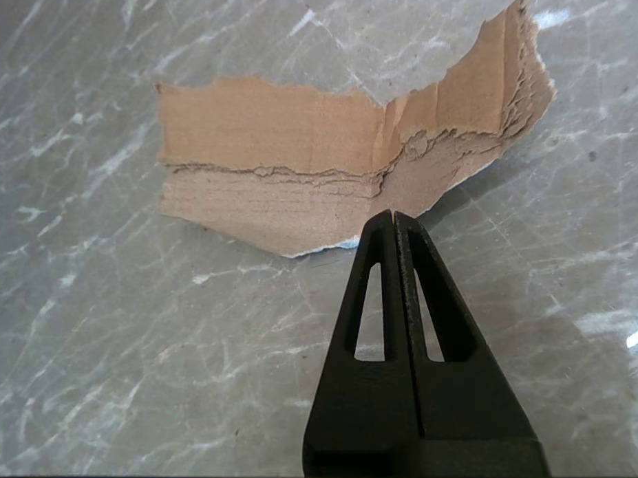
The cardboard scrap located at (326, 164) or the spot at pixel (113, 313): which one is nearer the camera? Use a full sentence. In the depth comparison of the cardboard scrap located at (326, 164) and the spot at pixel (113, 313), the closer one is the cardboard scrap located at (326, 164).
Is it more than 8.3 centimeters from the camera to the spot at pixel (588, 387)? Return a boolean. True
